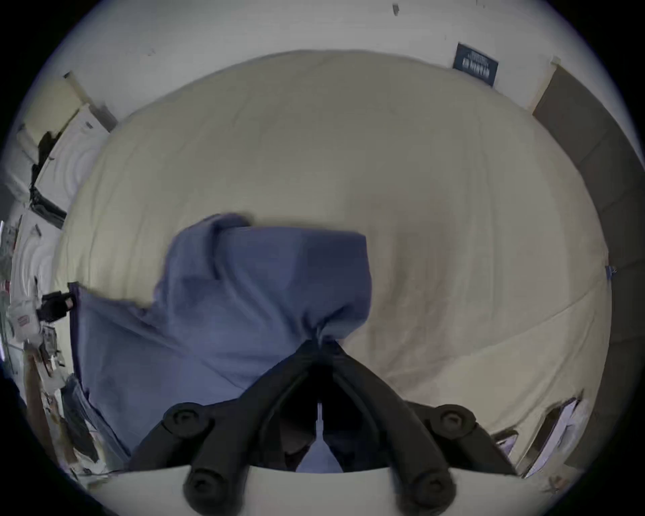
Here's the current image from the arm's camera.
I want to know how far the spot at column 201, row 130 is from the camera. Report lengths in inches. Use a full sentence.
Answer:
The picture puts the spot at column 201, row 130 at a depth of 9.2 inches.
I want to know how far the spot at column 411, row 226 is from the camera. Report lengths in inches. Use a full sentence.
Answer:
The picture puts the spot at column 411, row 226 at a depth of 6.0 inches.
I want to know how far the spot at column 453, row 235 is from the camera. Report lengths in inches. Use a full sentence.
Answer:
The picture puts the spot at column 453, row 235 at a depth of 5.7 inches.
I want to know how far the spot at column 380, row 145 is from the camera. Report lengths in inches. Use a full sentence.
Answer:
The picture puts the spot at column 380, row 145 at a depth of 7.2 inches.
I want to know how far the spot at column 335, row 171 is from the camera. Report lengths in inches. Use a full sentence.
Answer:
The picture puts the spot at column 335, row 171 at a depth of 6.8 inches.
